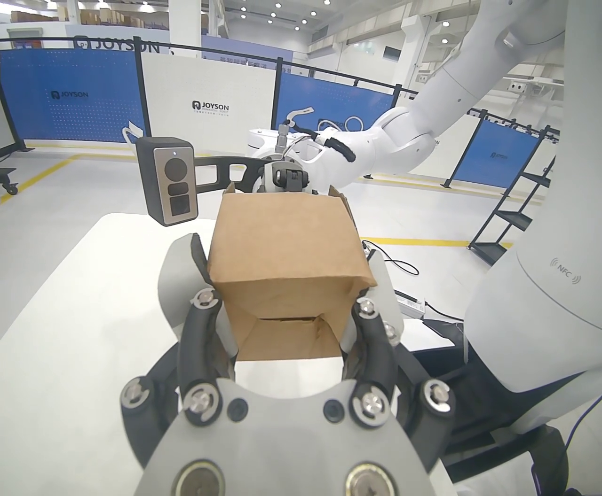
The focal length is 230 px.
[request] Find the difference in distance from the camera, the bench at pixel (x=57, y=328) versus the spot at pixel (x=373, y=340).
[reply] around 24 centimetres
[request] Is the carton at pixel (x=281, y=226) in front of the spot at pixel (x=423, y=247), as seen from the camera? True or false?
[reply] true
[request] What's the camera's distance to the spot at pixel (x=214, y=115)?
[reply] around 249 centimetres
